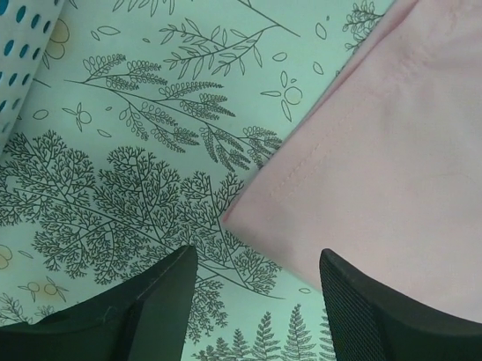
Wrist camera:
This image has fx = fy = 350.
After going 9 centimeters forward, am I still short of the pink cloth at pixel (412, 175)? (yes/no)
No.
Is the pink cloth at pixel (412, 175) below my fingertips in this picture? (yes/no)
No.
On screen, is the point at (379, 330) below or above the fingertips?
Below.
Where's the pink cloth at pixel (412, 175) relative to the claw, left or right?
Right.
